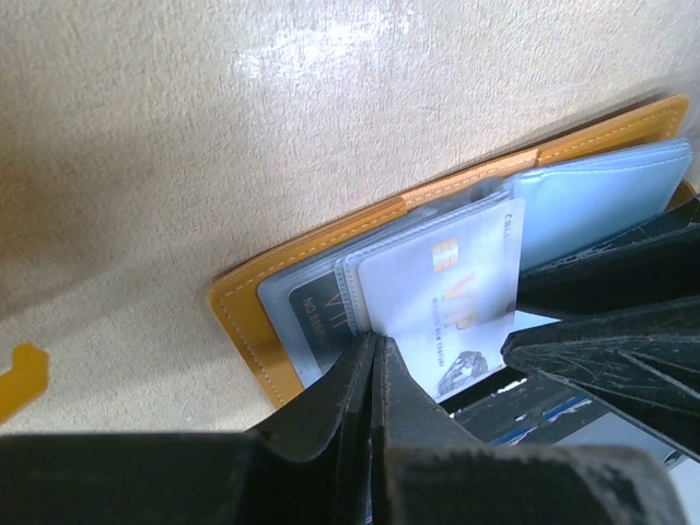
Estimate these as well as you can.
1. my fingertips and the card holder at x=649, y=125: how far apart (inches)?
4.5 in
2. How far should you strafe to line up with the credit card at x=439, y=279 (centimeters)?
2.0 cm right
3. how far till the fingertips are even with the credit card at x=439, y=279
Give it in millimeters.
14 mm
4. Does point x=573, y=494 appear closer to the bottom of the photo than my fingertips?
yes
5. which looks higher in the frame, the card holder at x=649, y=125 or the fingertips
the card holder at x=649, y=125
